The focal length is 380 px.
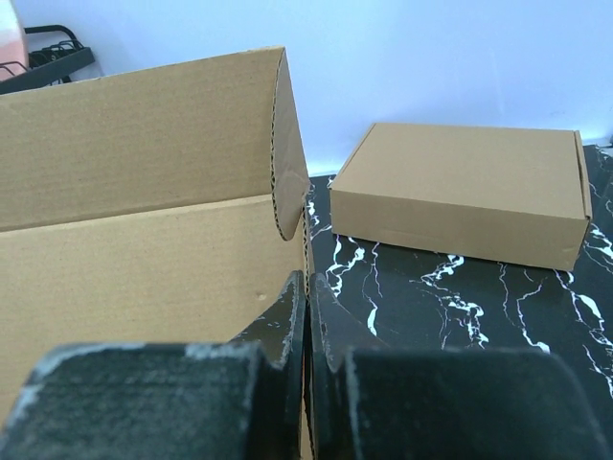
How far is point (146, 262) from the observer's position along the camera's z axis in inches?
7.11

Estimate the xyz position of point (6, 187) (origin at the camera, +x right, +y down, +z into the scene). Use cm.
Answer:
(-13.9, -2.1, 17.0)

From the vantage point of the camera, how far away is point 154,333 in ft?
0.592

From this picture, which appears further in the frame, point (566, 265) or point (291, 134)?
point (566, 265)

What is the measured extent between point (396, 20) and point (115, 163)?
0.438 m

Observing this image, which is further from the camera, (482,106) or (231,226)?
(482,106)

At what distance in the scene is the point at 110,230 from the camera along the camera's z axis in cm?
18.1

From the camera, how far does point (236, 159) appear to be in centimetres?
16.6

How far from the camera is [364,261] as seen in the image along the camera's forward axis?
426 mm

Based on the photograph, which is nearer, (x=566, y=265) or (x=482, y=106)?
(x=566, y=265)

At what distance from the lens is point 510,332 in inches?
12.97

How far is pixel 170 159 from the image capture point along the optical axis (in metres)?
0.164

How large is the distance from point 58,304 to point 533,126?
62.9 centimetres

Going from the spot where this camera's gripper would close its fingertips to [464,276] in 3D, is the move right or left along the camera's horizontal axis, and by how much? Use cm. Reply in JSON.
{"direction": "right", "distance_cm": 16.1}

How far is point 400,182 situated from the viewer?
1.391ft

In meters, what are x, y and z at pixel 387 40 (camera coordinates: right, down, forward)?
(0.101, -0.254, 0.490)

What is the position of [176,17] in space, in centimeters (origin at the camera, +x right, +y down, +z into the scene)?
(-17.1, -27.6, 47.5)

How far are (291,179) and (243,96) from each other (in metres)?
0.038

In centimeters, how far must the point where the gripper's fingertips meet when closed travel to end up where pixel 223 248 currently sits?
5.2

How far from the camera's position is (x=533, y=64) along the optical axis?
506 mm

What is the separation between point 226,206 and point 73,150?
2.72 inches

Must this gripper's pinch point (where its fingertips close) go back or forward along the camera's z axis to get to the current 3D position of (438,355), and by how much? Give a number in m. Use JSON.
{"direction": "back", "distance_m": 0.115}

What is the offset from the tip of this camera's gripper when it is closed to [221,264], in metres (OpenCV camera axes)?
(-0.041, -0.005, 0.031)

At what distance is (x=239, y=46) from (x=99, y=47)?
0.190 metres

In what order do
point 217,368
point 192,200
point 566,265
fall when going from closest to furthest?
point 217,368
point 192,200
point 566,265

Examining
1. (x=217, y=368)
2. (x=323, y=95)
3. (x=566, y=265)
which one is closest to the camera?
(x=217, y=368)

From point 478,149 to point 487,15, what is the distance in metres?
0.174
